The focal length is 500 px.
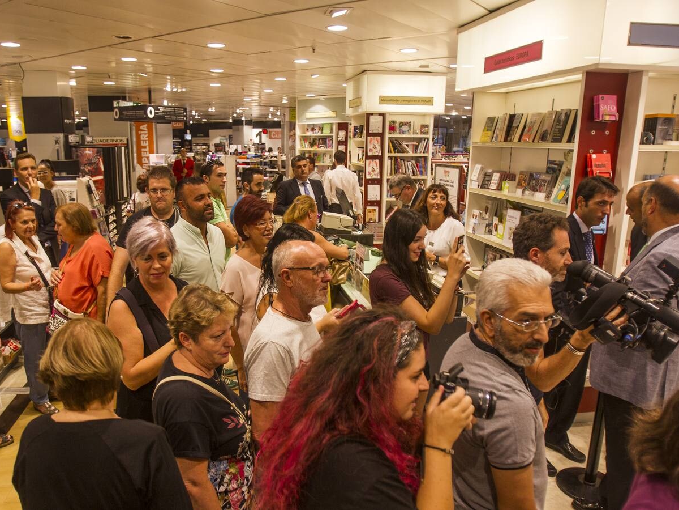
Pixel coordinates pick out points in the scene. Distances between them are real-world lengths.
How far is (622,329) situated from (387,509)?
1484 millimetres

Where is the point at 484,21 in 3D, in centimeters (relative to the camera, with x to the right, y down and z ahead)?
(140, -225, 486)

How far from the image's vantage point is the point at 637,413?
134 centimetres

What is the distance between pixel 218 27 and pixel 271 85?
6986 millimetres

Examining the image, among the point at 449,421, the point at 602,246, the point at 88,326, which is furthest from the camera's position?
the point at 602,246

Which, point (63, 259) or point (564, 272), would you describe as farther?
point (63, 259)

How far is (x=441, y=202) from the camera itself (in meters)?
4.45

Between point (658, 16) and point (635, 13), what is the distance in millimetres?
197

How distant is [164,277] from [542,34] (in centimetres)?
337

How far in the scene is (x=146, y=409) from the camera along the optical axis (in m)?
2.12

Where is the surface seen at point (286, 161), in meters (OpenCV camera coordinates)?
(-2.27, -3.94, 21.13)

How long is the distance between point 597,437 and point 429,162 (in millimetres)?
7404

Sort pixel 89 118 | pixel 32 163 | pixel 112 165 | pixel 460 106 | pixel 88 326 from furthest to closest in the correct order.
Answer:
pixel 460 106, pixel 89 118, pixel 112 165, pixel 32 163, pixel 88 326

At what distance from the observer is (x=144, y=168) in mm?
15551

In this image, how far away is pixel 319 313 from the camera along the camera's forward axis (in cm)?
266

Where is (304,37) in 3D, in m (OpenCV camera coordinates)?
(-0.43, -2.63, 6.05)

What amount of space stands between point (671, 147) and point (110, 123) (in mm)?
15701

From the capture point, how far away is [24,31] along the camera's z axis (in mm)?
5755

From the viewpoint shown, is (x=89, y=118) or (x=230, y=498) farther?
(x=89, y=118)

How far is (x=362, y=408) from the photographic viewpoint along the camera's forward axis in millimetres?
1107

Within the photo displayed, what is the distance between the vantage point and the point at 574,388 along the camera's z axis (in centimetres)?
345

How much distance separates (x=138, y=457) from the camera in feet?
4.43

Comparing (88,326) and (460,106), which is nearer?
(88,326)
